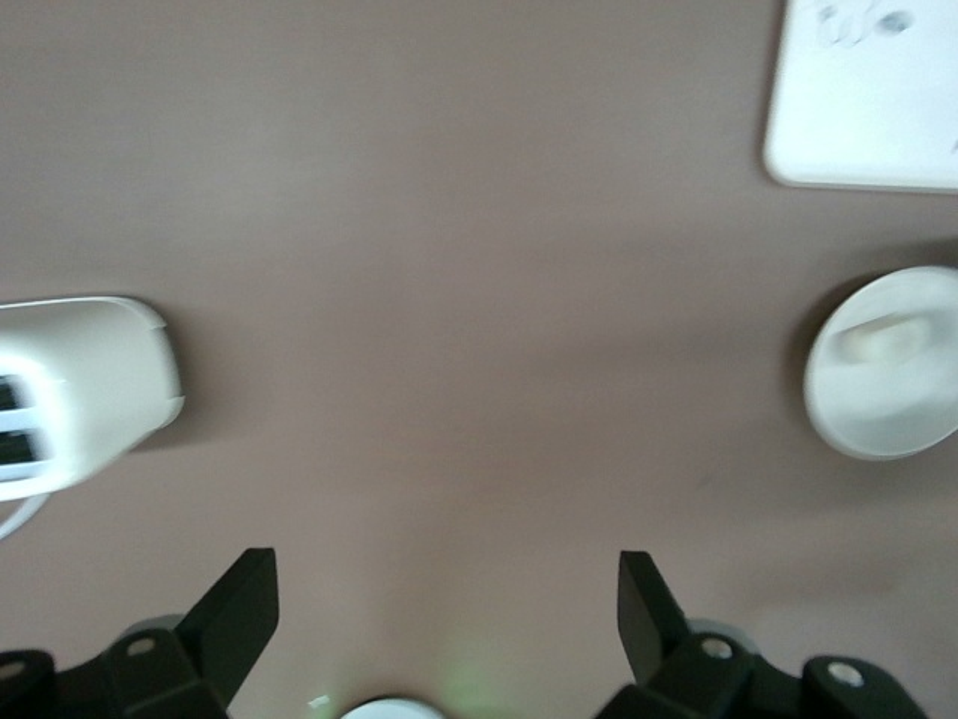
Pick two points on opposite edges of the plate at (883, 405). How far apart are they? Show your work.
Actual size ≈ 19.6 cm
Edges: (880, 277), (880, 459)
Size in the image = 459 - 277 = 182 px
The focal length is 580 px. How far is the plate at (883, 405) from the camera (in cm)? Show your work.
Distance from the camera = focal length · actual size / size in the image = 580 · 19.6 / 182 = 62.5 cm
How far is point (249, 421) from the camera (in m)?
0.589
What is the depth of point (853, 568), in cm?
67.7
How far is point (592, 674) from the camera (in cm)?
69.7
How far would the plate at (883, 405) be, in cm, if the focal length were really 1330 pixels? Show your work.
Distance from the camera = focal length · actual size / size in the image = 1330 · 19.6 / 182 = 143.2 cm
